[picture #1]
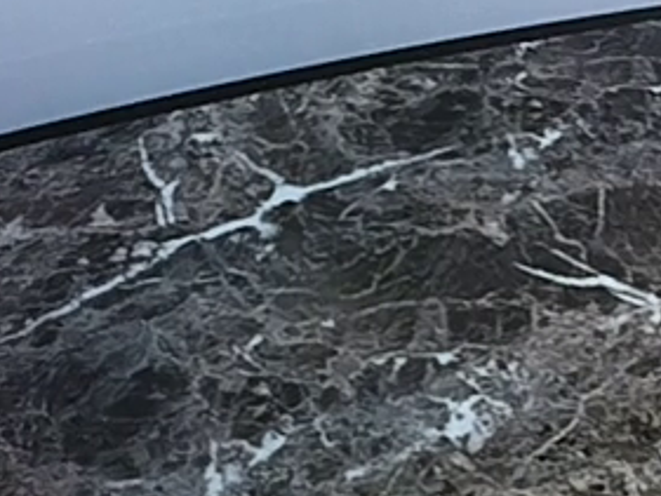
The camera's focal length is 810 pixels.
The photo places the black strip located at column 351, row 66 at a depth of fifty-two centimetres.
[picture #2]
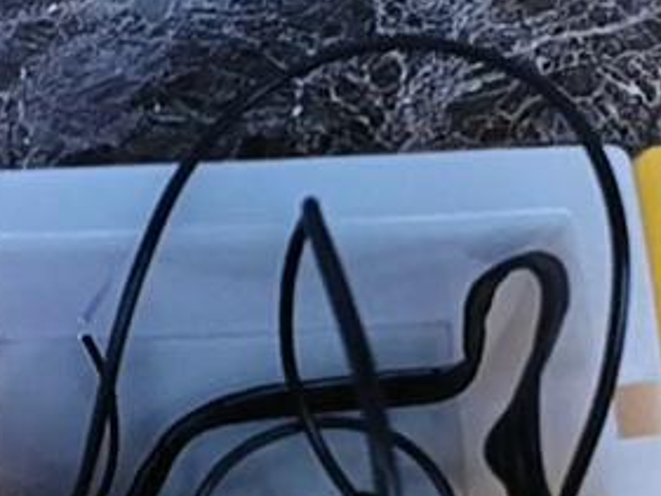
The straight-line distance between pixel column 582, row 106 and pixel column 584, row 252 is ten centimetres.
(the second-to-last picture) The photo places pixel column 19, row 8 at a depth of forty-four centimetres.
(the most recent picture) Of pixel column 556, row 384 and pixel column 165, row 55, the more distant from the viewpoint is pixel column 165, row 55.
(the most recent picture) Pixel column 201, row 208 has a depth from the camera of ten centimetres.
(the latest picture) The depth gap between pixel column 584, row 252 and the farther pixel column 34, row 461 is six centimetres.
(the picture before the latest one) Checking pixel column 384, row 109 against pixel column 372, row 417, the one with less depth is pixel column 372, row 417.
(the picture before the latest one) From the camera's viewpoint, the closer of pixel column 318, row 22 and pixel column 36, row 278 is pixel column 36, row 278.
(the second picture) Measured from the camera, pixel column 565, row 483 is nine centimetres away.
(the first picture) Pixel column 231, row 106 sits forty-nine centimetres from the camera.
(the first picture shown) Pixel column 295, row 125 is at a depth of forty-eight centimetres.
